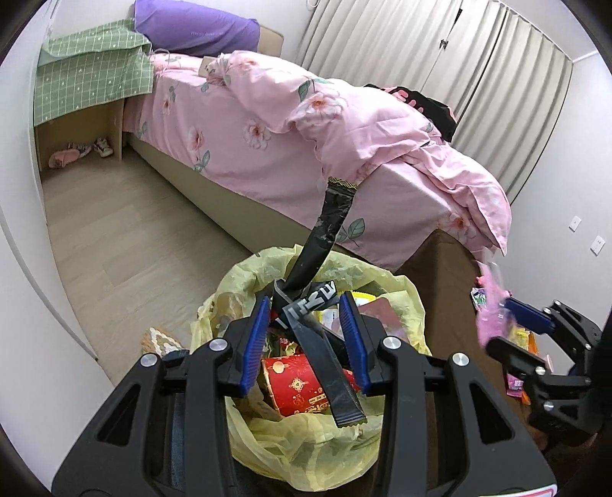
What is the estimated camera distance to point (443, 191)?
1.663 ft

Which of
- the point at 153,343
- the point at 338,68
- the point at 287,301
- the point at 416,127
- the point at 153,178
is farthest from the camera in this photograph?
the point at 338,68

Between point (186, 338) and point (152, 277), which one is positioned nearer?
point (186, 338)

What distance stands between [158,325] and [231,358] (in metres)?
0.695

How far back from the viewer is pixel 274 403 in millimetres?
161

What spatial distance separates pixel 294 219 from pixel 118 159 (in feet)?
4.046

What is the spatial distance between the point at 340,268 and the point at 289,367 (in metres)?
0.141

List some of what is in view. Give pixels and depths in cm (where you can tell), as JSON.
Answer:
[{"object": "pink quilt", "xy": [344, 126], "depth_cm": 44.7}, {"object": "red cup", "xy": [295, 382], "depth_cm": 17.4}, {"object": "wooden bedside stand", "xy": [95, 127]}, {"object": "open yellow trash bag", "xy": [306, 440], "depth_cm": 12.7}, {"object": "long black wrapper", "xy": [325, 245], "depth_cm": 13.1}]

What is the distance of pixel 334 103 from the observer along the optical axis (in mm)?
439

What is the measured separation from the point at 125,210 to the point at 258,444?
3.576 feet

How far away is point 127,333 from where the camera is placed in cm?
52.3

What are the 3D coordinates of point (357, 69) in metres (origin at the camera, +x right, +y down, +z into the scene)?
(0.536, -1.747, 1.822)

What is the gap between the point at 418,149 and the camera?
52.4 centimetres

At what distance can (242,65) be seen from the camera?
536mm

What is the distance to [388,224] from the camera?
56.6 cm

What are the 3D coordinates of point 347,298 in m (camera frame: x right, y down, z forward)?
(0.021, 0.025, 0.109)

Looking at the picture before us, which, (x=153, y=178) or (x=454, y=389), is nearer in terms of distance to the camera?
(x=454, y=389)

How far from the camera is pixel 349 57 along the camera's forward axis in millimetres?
1787
